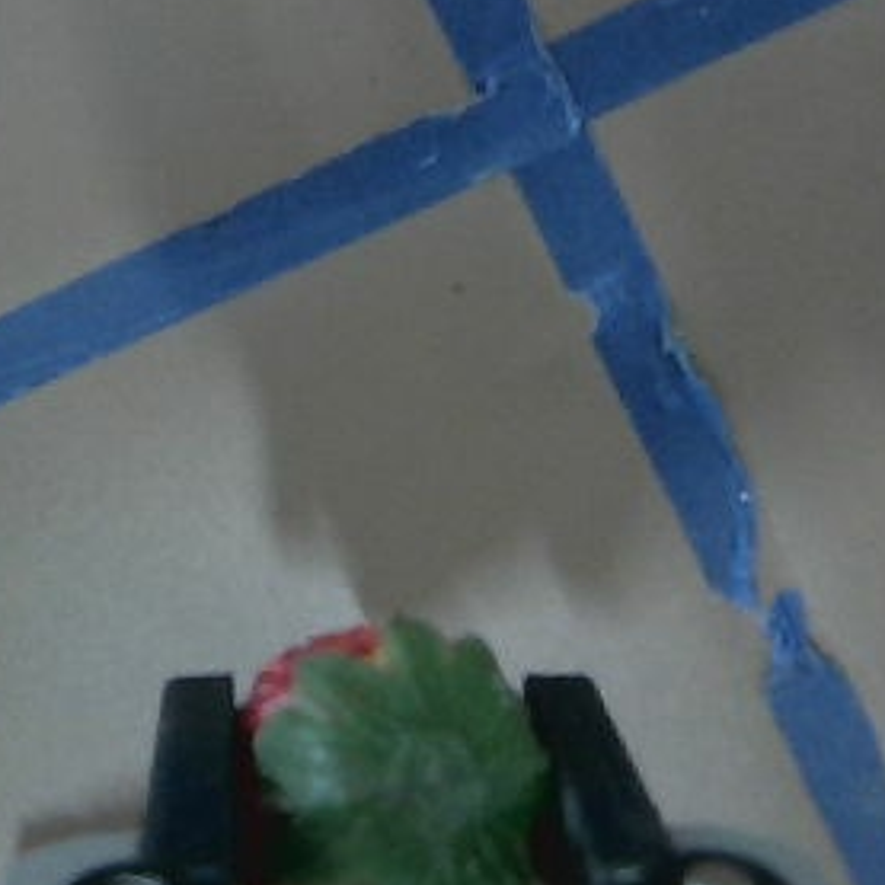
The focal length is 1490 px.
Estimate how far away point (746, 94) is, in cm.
16.3
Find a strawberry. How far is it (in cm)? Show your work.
Location: (394, 771)
Opposite edges: (248, 795), (542, 801)
Apparent span = √((542 − 248)² + (801 − 795)²) = 294 px
Physical span ≈ 2.7 cm
Depth = focal length × physical span / apparent span = 1490 × 2.7 / 294 = 13.7 cm
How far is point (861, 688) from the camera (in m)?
0.172
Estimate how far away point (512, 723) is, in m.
0.139
